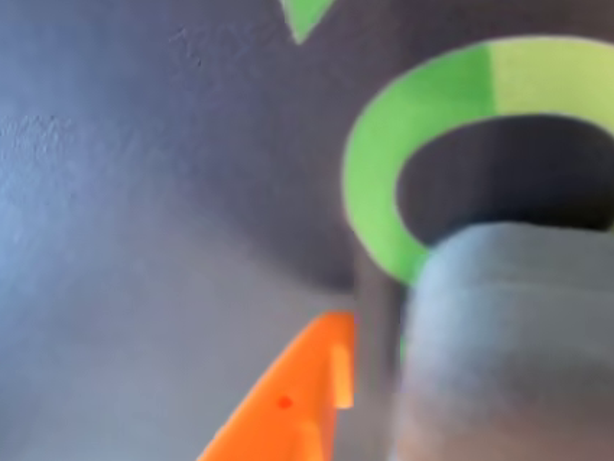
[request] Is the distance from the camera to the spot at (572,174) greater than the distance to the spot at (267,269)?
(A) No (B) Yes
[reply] (A)
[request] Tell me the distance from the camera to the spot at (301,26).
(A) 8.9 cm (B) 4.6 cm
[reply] (A)
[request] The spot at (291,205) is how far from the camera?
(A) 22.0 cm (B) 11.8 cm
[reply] (B)
